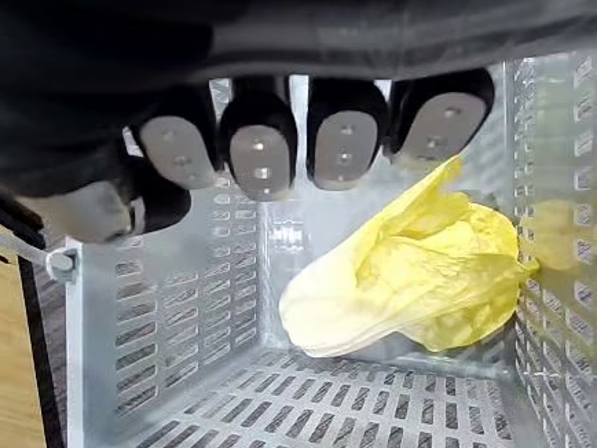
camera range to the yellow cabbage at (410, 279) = 0.311 meters
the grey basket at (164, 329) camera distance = 0.271 meters
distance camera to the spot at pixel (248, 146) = 0.083 meters
